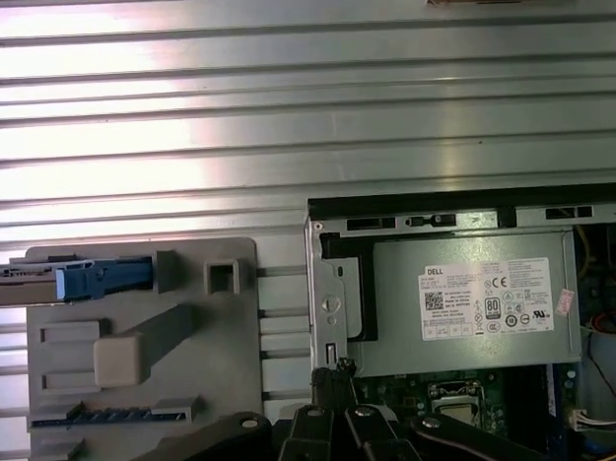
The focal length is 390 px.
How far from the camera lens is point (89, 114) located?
0.379m

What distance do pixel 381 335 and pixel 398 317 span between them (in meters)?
0.014

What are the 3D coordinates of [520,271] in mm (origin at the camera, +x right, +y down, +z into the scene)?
(123, 24, 224)

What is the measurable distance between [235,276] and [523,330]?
217 mm

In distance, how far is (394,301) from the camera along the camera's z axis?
0.221m

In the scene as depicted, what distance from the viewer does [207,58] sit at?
0.383 meters

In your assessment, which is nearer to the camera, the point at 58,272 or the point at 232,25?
the point at 58,272

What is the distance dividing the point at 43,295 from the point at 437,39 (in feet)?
1.305

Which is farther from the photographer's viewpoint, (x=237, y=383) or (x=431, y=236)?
(x=237, y=383)

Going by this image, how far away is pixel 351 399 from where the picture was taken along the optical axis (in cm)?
14.0

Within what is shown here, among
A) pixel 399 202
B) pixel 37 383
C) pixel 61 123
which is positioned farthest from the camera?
pixel 61 123

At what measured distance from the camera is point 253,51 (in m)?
0.384

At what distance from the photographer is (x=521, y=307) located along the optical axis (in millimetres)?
223

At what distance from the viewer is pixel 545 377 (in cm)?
35.0

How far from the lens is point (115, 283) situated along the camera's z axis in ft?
0.889

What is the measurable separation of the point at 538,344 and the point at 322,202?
0.149 meters

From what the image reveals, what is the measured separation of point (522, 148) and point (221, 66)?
1.016 ft

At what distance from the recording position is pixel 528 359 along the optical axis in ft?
0.729

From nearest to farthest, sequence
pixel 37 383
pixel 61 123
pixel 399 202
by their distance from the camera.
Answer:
pixel 399 202 < pixel 37 383 < pixel 61 123

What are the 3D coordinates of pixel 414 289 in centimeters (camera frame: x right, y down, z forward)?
(6.1, 3.3, 22.2)

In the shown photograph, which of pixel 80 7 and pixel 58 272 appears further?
pixel 80 7

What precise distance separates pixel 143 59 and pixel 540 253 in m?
0.381

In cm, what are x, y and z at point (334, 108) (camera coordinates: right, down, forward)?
(2.6, -12.0, 38.5)
